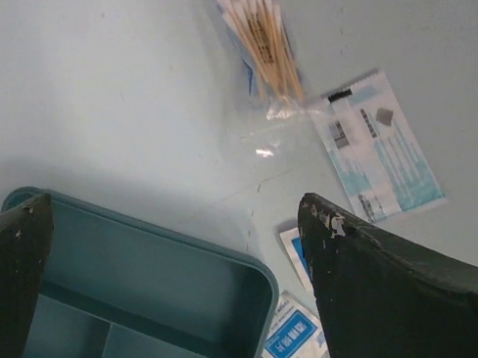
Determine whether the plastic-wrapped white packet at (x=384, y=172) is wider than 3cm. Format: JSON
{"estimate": true}

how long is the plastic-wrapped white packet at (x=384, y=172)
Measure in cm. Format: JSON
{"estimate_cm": 9.9}

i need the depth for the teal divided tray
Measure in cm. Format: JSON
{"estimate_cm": 32.8}

